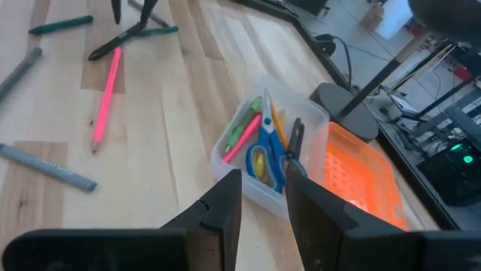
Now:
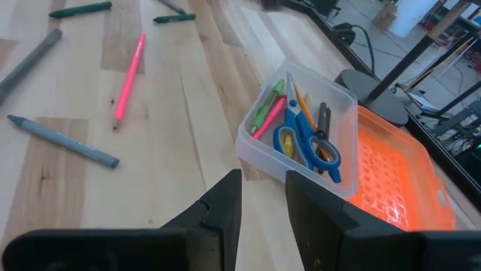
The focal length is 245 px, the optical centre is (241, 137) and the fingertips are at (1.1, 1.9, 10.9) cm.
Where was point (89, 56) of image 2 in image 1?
[69, 76]
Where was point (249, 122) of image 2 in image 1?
[223, 142]
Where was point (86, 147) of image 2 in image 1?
[65, 171]
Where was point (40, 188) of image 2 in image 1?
[18, 214]
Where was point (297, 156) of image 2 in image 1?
[267, 175]
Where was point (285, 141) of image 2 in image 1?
[258, 159]
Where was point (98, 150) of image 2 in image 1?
[77, 175]
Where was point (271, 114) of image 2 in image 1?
[246, 133]
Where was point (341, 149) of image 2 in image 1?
[310, 166]
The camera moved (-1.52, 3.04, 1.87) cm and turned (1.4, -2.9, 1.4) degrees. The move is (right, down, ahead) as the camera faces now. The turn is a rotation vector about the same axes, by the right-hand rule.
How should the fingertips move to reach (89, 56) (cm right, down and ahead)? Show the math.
In image 1: (69, 76)
Lens distortion: small
With the camera's turn undone = (69, 76) rotated by (-1.4, 2.9, -1.4) degrees = (86, 88)
Disparity in y = 88 - 56 = 32 px
Pixels from centre = 88 - 137 = -49 px
Depth = (focal length · move down - pixels from centre · move ahead) / disparity = (245 · 3.04 - (-49) · 1.87) / 32 = (744.8 - (-91.63)) / 32 = 836.43 / 32 = 26.1 cm
Right of the camera = (x - centre x) · depth / focal length = (89 - 241) · 26.1 / 245 = -16.2 cm
Down from the camera = (y - centre y) · depth / focal length = (56 - 137) · 26.1 / 245 = -8.6 cm
Offset = (right, down, depth) - fingertips = (-16.2, -8.6, 26.1) - (1.1, 1.9, 10.9) = (-17.3, -10.5, 15.2) cm
Would closing now pinch that exact spot? no
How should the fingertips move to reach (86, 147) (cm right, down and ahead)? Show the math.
In image 1: (65, 171)
Lens distortion: small
With the camera's turn undone = (65, 171) rotated by (-1.4, 2.9, -1.4) degrees = (83, 180)
Disparity in y = 180 - 147 = 33 px
Pixels from centre = 180 - 137 = 43 px
Depth = (focal length · move down - pixels from centre · move ahead) / disparity = (245 · 3.04 - 43 · 1.87) / 33 = (744.8 - 80.41) / 33 = 664.39 / 33 = 20.1 cm
Right of the camera = (x - centre x) · depth / focal length = (86 - 241) · 20.1 / 245 = -12.7 cm
Down from the camera = (y - centre y) · depth / focal length = (147 - 137) · 20.1 / 245 = 0.8 cm
Offset = (right, down, depth) - fingertips = (-12.7, 0.8, 20.1) - (1.1, 1.9, 10.9) = (-13.8, -1.1, 9.2) cm
Would closing now pinch that exact spot? no
